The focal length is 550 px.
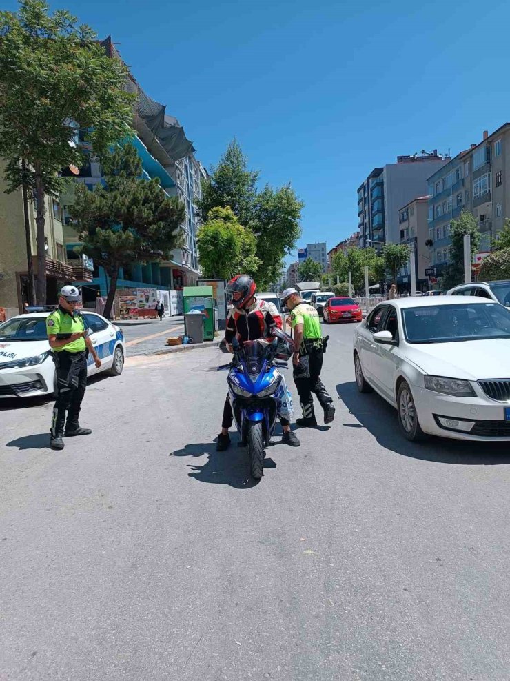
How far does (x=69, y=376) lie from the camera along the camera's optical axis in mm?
6539

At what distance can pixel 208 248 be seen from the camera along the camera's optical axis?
35.2 meters

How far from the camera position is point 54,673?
2461 millimetres

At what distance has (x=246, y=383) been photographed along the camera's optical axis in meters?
5.10

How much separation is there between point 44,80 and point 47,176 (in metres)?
3.43

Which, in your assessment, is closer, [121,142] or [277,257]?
[121,142]

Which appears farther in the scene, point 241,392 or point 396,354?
point 396,354

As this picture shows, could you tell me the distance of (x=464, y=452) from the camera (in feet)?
18.2

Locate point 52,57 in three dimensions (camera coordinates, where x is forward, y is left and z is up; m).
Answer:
(15.80, 5.85, 8.15)

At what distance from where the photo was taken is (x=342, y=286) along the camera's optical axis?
75.2 metres

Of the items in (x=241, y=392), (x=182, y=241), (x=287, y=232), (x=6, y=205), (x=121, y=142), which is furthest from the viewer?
(x=287, y=232)

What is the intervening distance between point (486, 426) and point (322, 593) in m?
2.86

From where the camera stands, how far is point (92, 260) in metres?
43.1

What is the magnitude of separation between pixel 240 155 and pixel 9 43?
35.2m

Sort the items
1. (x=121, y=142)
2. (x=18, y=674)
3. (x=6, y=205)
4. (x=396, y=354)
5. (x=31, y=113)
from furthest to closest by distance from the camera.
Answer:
(x=6, y=205) > (x=121, y=142) > (x=31, y=113) > (x=396, y=354) > (x=18, y=674)

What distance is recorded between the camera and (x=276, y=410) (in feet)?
17.9

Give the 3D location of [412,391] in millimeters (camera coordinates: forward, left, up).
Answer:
(5730, -1647, -533)

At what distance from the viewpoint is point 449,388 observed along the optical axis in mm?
5355

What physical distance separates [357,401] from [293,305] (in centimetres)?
248

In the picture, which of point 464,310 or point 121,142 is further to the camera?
point 121,142

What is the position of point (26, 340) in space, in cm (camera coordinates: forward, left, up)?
(971, 405, 0)

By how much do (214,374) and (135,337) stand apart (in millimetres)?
14373

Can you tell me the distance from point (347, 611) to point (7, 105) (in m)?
17.4
